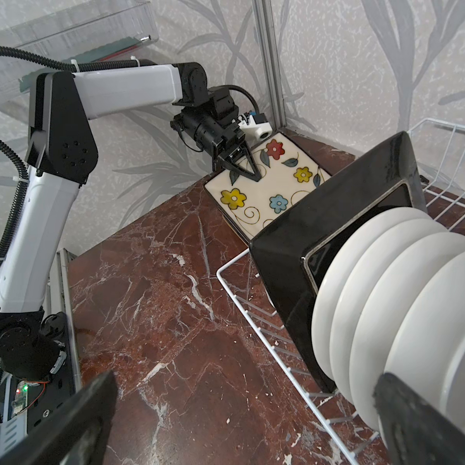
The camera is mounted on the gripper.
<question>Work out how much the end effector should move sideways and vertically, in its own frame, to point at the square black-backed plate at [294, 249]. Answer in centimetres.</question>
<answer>right 5.0 and down 3.1</answer>
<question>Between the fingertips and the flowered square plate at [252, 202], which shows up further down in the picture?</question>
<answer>the fingertips</answer>
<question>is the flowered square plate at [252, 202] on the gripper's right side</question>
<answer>yep</answer>
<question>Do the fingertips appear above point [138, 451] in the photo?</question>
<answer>yep</answer>
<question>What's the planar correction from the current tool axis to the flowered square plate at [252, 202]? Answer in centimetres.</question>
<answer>right 2.7 and down 8.9</answer>
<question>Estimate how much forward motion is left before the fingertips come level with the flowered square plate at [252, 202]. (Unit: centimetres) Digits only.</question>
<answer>41.6</answer>
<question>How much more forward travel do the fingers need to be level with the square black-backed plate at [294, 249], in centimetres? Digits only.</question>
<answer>14.5</answer>
